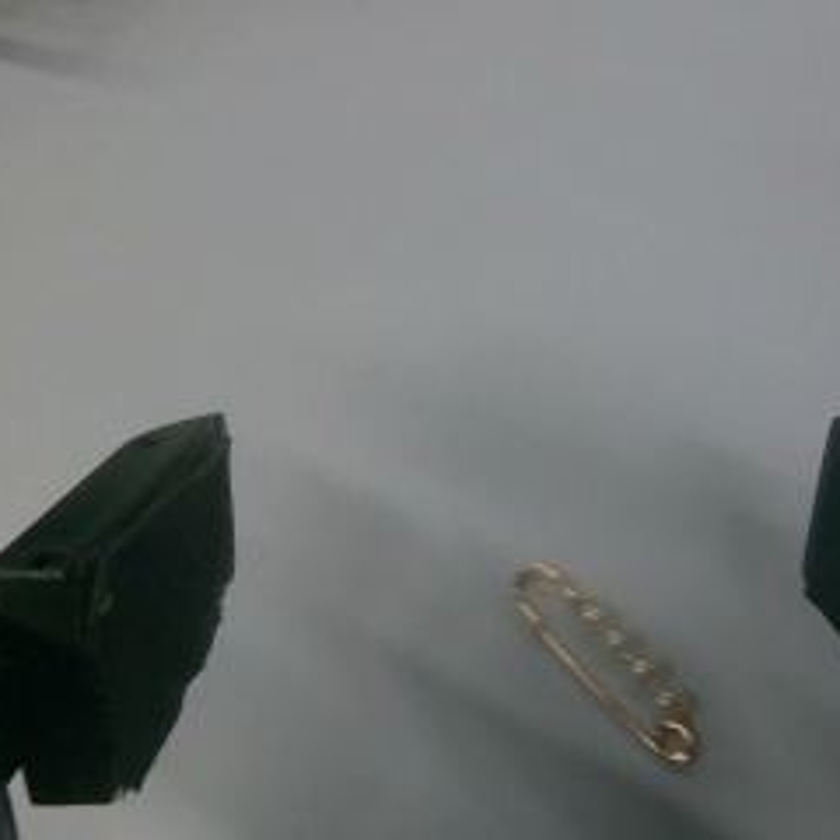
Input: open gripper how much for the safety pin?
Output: 1.2 centimeters
